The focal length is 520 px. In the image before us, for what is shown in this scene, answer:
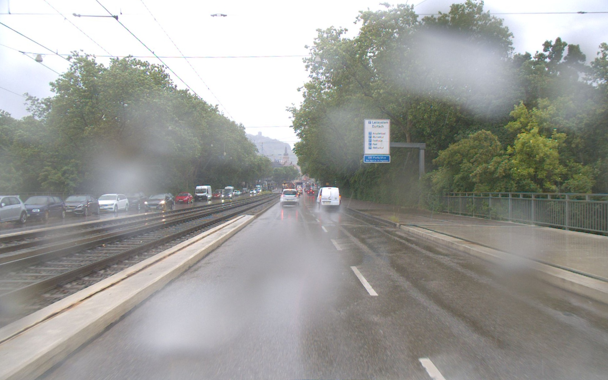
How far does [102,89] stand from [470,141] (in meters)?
39.8

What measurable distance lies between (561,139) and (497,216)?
542 centimetres

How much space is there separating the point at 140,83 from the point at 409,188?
34.3m

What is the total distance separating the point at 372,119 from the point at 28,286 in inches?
1276

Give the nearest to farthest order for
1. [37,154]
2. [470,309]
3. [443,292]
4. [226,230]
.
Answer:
1. [470,309]
2. [443,292]
3. [226,230]
4. [37,154]

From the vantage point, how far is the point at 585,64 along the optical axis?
37453 millimetres

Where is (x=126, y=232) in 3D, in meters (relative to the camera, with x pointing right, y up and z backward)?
(-5.91, -1.36, -17.52)

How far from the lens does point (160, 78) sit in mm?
68664

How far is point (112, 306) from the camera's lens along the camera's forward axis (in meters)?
6.14

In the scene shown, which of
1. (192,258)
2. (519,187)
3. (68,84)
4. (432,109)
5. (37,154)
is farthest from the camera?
(68,84)

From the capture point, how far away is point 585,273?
8587mm

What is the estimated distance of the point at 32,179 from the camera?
52.2 metres

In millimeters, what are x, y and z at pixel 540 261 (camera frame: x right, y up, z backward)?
(4586, -1316, -10086)

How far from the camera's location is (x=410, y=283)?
28.7 ft

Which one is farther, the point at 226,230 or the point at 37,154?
the point at 37,154

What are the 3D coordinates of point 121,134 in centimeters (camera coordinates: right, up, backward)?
(-1996, 582, -5742)

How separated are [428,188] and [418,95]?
6.41 m

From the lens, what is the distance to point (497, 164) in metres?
24.3

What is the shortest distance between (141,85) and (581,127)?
46.6 m

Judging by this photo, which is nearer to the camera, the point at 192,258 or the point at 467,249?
the point at 192,258

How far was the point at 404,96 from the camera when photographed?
3780 cm

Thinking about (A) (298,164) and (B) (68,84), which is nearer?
(A) (298,164)

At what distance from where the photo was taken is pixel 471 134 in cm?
3100
